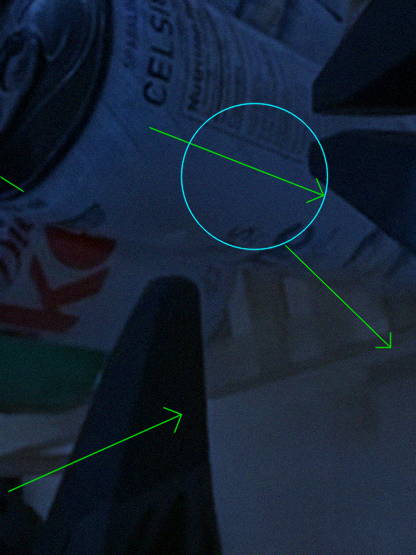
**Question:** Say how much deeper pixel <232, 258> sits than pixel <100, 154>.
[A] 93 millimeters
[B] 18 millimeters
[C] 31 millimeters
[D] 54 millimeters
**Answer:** D

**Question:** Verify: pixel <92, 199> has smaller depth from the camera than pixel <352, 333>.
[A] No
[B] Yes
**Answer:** B

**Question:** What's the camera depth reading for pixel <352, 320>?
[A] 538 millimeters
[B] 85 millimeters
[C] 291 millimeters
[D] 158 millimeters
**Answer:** C

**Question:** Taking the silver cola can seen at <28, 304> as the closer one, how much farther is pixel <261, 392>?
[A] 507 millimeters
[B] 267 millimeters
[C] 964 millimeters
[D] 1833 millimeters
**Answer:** B

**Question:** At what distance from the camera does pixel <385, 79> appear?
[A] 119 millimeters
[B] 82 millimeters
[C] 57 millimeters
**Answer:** B

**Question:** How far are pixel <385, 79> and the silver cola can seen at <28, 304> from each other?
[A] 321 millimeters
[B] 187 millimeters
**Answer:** B

